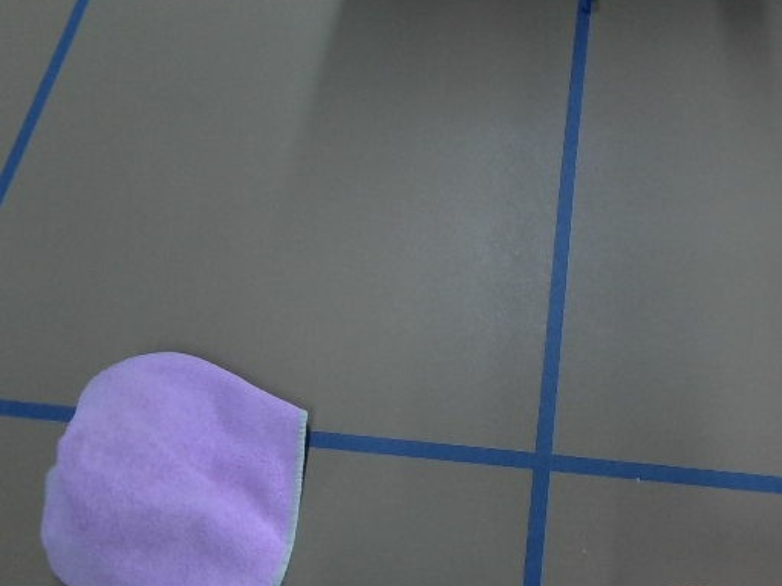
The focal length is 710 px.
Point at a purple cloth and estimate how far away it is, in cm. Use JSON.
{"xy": [175, 481], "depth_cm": 39.0}
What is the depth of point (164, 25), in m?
0.555
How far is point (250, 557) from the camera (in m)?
0.396
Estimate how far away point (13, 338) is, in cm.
46.1
